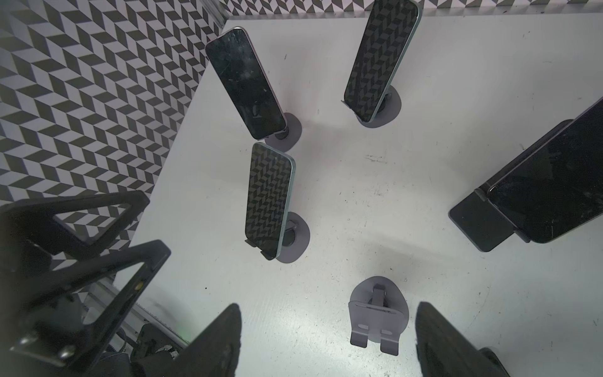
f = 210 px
1. How long is the dark phone located at 273,165, measured along its longest visible side? Round it.
15 centimeters
